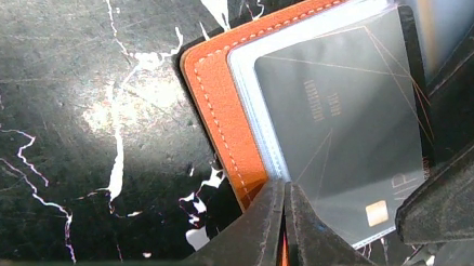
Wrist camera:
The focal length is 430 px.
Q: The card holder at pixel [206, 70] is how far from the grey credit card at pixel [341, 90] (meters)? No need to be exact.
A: 0.05
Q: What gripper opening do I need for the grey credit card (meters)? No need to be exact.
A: 0.05
